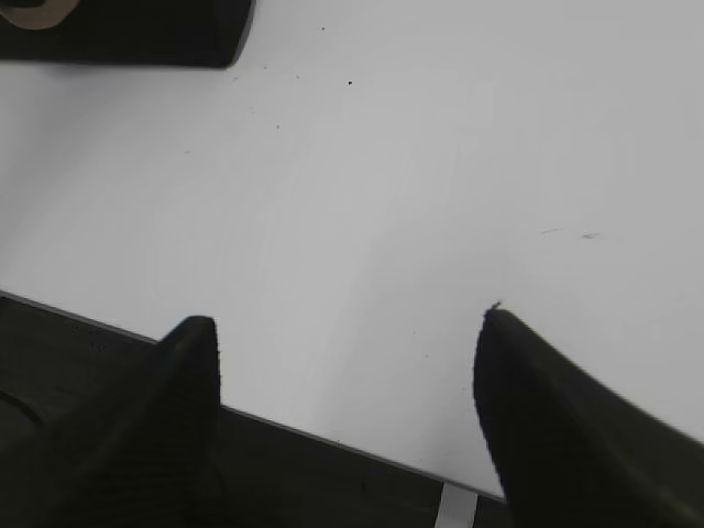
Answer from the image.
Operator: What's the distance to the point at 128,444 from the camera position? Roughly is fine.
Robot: Approximately 7 centimetres.
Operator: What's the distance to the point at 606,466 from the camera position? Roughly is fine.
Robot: Approximately 7 centimetres.
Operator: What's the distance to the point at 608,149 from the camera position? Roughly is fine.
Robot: Approximately 41 centimetres.
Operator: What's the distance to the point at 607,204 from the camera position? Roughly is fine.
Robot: Approximately 38 centimetres.
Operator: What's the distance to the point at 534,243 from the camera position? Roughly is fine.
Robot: Approximately 37 centimetres.
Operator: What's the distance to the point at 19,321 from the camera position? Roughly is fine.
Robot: Approximately 130 centimetres.
